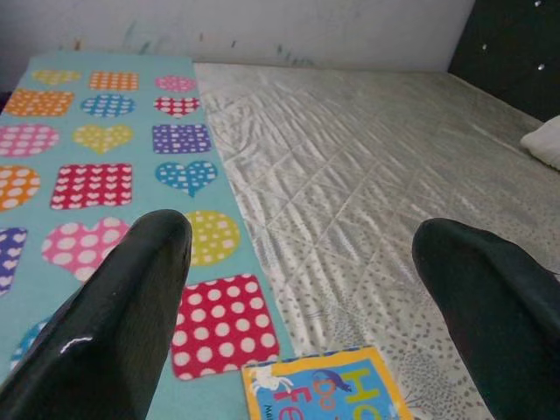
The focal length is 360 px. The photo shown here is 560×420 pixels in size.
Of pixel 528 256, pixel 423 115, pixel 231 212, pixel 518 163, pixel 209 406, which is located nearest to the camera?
pixel 528 256

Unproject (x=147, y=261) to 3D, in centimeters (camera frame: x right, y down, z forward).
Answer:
(-2.9, 1.0, 7.3)

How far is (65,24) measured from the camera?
113.5 cm

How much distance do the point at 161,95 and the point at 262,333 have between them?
805 millimetres

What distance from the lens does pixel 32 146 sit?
73.3cm

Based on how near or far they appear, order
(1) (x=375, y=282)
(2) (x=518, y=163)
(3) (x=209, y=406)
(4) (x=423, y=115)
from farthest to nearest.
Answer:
(4) (x=423, y=115) > (2) (x=518, y=163) > (1) (x=375, y=282) > (3) (x=209, y=406)

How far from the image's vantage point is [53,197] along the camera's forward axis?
0.630 metres

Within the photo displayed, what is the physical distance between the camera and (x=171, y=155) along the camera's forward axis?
79.0cm

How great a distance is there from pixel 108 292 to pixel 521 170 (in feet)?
3.901

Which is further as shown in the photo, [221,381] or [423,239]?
[221,381]

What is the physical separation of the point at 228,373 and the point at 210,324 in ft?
0.239

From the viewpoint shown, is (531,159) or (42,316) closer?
(42,316)

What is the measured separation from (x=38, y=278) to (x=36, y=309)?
0.054 m

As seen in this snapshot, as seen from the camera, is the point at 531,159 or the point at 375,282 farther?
the point at 531,159

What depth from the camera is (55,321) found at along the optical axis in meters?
0.060

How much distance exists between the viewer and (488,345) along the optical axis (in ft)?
0.236

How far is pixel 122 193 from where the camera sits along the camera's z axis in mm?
665

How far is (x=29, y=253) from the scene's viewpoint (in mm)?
530

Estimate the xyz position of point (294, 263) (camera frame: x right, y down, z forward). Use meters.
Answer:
(0.014, 0.088, 0.587)

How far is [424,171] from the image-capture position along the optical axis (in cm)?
90.2

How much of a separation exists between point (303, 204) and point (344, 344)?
1.009ft

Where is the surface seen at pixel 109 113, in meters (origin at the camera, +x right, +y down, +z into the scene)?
(-0.446, -0.246, 0.890)

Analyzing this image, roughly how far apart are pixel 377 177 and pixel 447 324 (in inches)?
30.86
